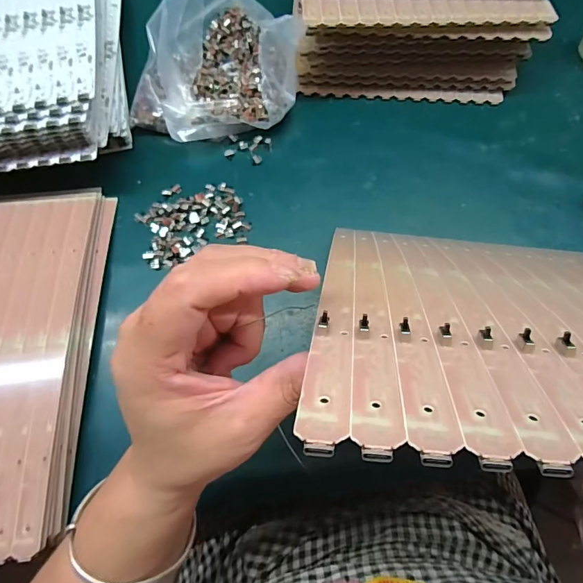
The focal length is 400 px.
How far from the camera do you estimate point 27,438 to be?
1.056ft

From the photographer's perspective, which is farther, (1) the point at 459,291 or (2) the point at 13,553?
(2) the point at 13,553

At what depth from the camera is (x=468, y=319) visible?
18.3cm

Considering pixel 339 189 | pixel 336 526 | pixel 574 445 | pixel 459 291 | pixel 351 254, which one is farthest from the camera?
pixel 339 189

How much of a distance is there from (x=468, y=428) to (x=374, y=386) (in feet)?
0.109

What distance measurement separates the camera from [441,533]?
32.6cm

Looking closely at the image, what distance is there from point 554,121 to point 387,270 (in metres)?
0.324

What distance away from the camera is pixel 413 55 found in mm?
385

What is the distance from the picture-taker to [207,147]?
422 millimetres

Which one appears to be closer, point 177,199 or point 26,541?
point 26,541

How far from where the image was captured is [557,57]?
0.411 meters

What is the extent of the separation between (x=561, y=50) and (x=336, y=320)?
47.5 centimetres

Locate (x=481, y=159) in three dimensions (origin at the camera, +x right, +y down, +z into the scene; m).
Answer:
(0.199, -0.138, 0.388)

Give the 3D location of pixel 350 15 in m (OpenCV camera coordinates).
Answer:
(0.056, -0.256, 0.353)

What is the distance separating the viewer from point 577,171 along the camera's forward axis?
378 millimetres

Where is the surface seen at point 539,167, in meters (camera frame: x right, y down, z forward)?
(0.260, -0.130, 0.381)

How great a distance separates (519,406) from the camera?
0.423ft

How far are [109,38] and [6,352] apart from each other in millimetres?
336

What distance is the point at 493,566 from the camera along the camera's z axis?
1.038 feet

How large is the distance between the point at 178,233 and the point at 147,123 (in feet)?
0.423

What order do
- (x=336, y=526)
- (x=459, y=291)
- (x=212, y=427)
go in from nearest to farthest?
(x=212, y=427) → (x=459, y=291) → (x=336, y=526)

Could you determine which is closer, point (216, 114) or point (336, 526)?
point (336, 526)

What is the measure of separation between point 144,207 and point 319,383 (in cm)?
32.3
